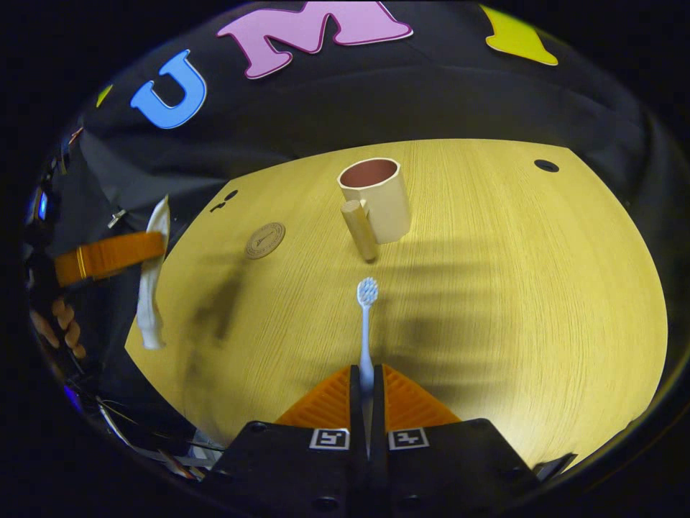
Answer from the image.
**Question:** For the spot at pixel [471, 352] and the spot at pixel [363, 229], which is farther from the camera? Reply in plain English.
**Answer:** Comparing how far the spot at pixel [471, 352] and the spot at pixel [363, 229] are from the camera, the farther is the spot at pixel [363, 229].

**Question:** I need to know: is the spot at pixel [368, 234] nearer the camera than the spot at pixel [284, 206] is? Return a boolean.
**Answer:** true

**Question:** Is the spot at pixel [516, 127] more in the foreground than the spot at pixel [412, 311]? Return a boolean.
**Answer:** false

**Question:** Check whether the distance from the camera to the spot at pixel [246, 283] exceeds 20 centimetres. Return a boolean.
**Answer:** true

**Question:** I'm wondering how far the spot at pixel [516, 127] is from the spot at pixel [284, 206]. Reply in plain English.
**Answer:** Taking depth into account, the spot at pixel [284, 206] and the spot at pixel [516, 127] are 56.6 centimetres apart.

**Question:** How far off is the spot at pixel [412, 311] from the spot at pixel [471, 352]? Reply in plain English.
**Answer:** In the real scene, the spot at pixel [471, 352] and the spot at pixel [412, 311] are separated by 8.2 centimetres, point to point.

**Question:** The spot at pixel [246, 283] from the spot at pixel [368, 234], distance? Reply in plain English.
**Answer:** As the crow flies, the spot at pixel [246, 283] to the spot at pixel [368, 234] is 23.5 centimetres.

